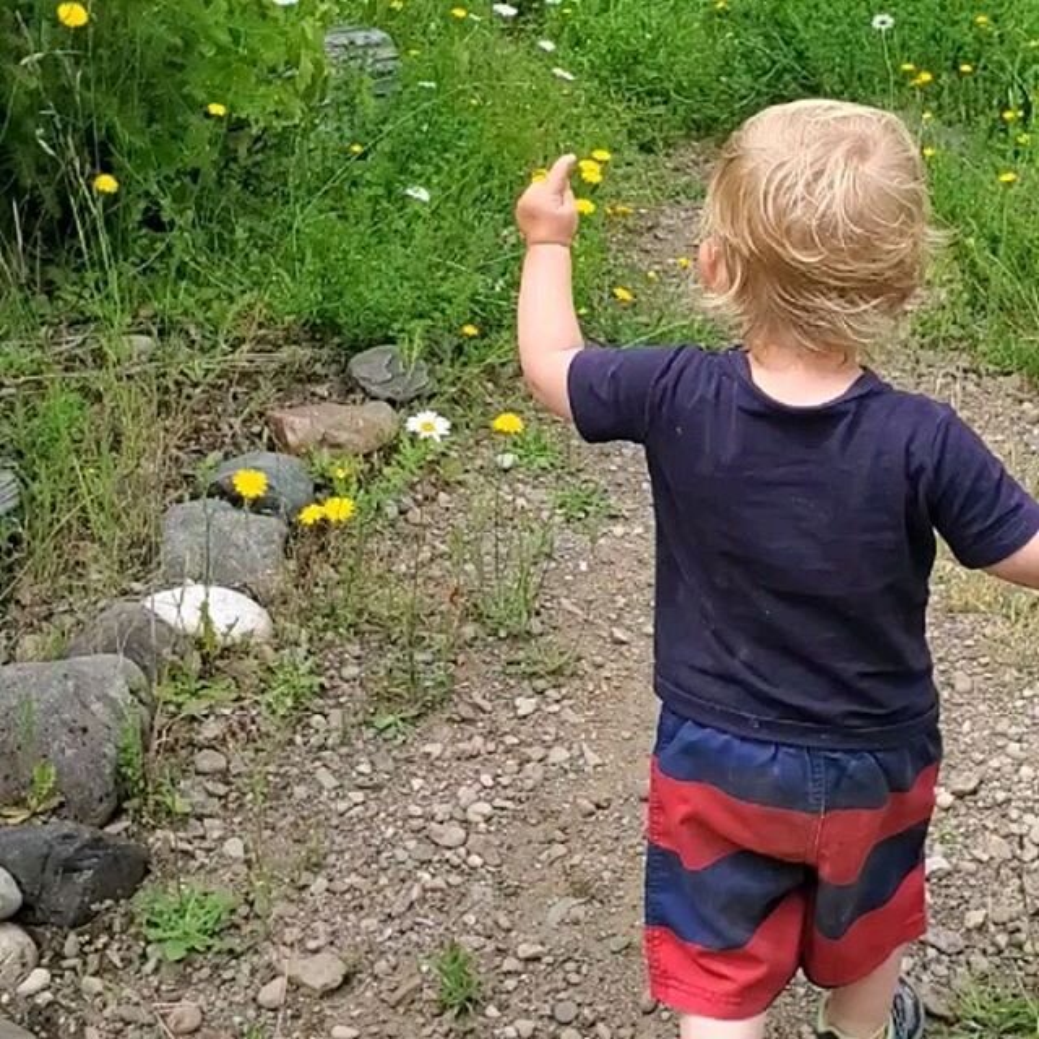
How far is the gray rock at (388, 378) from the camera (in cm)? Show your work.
Endpoints: (348, 374), (430, 375)
Physical size ≈ 17.9 cm
Size in pixels = √((430 - 348)² + (375 - 374)²) = 82 px
Focal length ≈ 1990 px
Distance from the camera = focal length · physical size / size in pixels = 1990 · 17.9 / 82 = 434.4 cm
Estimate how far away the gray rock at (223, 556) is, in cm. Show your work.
Endpoints: (159, 548), (286, 548)
Physical size ≈ 24.1 cm
Size in pixels = 286 - 159 = 127 px
Distance from the camera = focal length · physical size / size in pixels = 1990 · 24.1 / 127 = 377.6 cm
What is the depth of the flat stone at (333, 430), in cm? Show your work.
Endpoints: (270, 430), (400, 426)
Physical size ≈ 27.1 cm
Size in pixels = √((400 - 270)² + (430 - 426)²) = 130 px
Distance from the camera = focal length · physical size / size in pixels = 1990 · 27.1 / 130 = 414.8 cm
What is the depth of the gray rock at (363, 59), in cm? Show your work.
Endpoints: (325, 55), (399, 55)
Physical size ≈ 19.5 cm
Size in pixels = 399 - 325 = 74 px
Distance from the camera = focal length · physical size / size in pixels = 1990 · 19.5 / 74 = 524.4 cm
